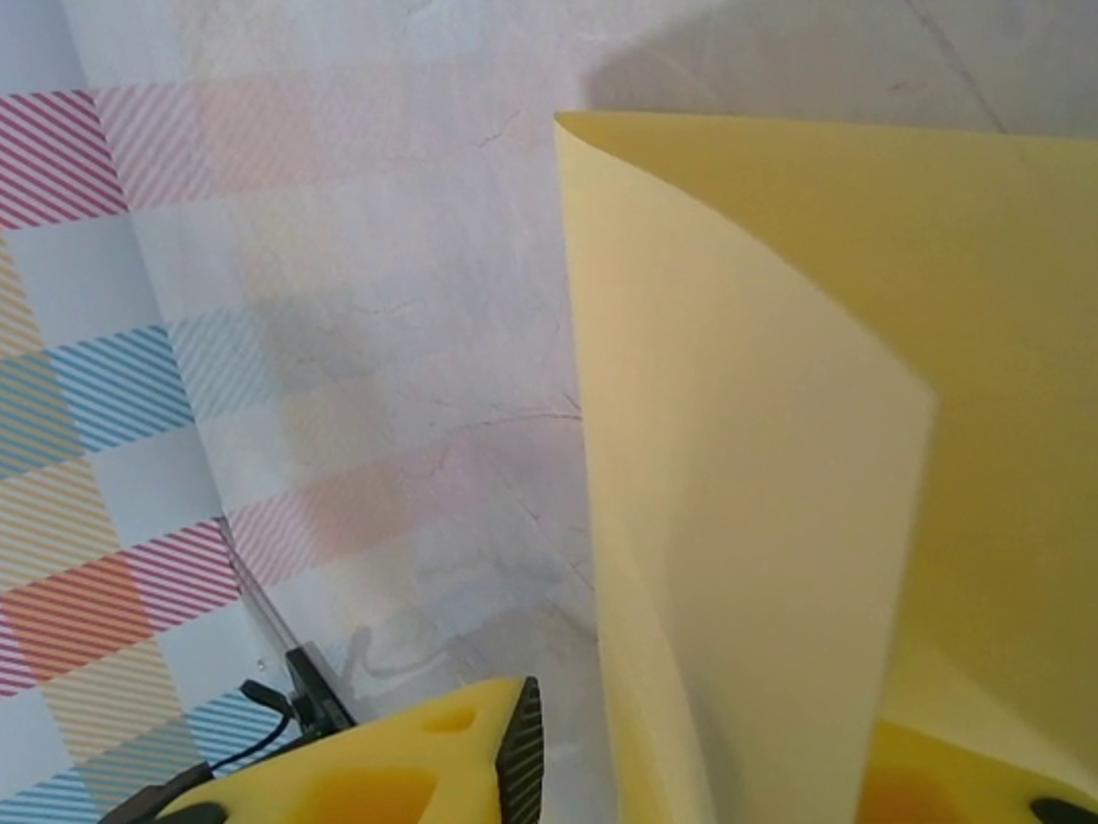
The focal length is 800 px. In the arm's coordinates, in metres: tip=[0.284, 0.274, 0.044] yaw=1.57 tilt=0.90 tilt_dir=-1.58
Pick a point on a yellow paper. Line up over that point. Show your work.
Yellow paper: at (1046, 266)
Spot straight below the gripper: (819, 592)
Gap right in the image ≈ 0.023 m
Gap up in the image ≈ 0.053 m
Image right, in the arm's axes = (cos(yaw), sin(yaw)) = (cos(1.57), sin(1.57)) = (0.001, 1.000)
Image up, in the arm's axes = (-sin(yaw), cos(yaw)) = (-1.000, 0.001)
Move = gap right × image right + gap up × image up = 0.023 × (0.001, 1.000) + 0.053 × (-1.000, 0.001) = (-0.053, 0.023) m
Target = tip + move = (0.284, 0.274) + (-0.053, 0.023) = (0.231, 0.297) m
Length of the move = √((-0.053)² + 0.023²) = 0.058 m
Lined up to begin with (within 0.02 m)? 0.058 ≥ 0.02, so no
